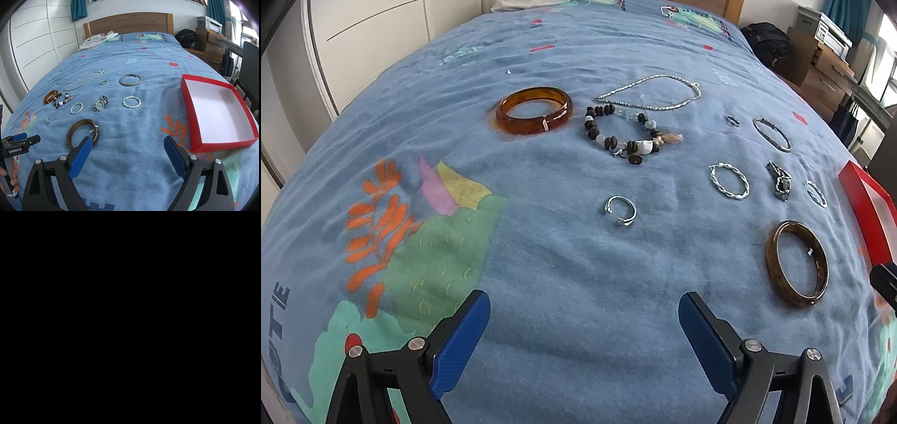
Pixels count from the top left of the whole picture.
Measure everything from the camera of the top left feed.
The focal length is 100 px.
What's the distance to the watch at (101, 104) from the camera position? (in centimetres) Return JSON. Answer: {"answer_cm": 23.1}
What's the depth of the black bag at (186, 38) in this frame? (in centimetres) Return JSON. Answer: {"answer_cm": 100.5}
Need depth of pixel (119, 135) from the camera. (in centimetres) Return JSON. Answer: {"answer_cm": 17.0}
